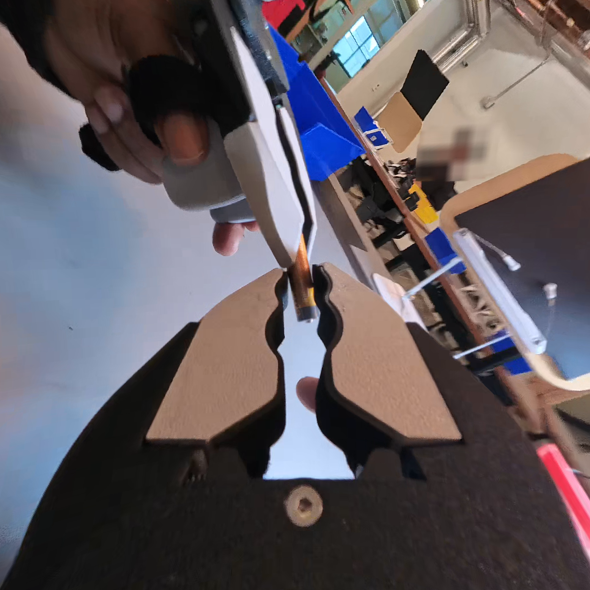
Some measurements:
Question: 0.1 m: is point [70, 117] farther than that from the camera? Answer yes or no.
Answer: yes

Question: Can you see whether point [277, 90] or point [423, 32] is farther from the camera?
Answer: point [423, 32]

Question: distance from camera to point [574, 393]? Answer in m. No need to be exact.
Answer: 2.05 m

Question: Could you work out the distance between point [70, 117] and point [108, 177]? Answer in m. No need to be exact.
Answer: 0.05 m

